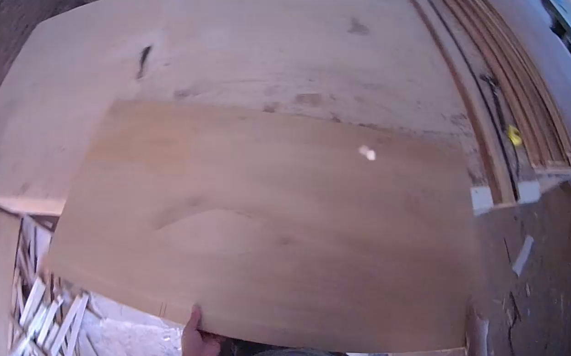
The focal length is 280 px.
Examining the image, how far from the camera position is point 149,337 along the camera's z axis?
3.946 feet

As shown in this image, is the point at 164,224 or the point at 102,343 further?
the point at 102,343

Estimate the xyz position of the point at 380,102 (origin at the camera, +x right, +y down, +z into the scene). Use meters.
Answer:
(0.310, -0.242, 0.852)

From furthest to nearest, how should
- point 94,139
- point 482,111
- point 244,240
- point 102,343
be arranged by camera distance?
point 102,343 → point 482,111 → point 94,139 → point 244,240

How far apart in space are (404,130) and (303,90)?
1.116 feet

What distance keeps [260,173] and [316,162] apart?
0.485 ft

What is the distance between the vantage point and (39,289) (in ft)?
3.613

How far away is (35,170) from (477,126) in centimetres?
159.6

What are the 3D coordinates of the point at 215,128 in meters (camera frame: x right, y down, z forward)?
(-0.198, -0.142, 0.784)

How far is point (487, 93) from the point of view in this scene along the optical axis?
88.2cm

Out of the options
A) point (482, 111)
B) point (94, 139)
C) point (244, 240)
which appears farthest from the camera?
point (482, 111)

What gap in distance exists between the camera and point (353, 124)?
806 mm

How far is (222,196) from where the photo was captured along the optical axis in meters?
0.681

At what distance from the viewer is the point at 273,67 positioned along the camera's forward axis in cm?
89.5

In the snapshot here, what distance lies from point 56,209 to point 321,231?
30.50 inches

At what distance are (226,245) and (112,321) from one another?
3.930 ft

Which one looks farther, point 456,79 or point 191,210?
point 456,79

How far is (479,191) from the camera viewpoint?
0.727 metres

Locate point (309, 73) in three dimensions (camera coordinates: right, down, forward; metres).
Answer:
(0.085, -0.345, 0.886)

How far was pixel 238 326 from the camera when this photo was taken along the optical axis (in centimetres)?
54.5

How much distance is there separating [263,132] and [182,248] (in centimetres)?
38.5

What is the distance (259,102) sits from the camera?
84.6 cm

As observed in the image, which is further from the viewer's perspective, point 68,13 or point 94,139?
point 68,13
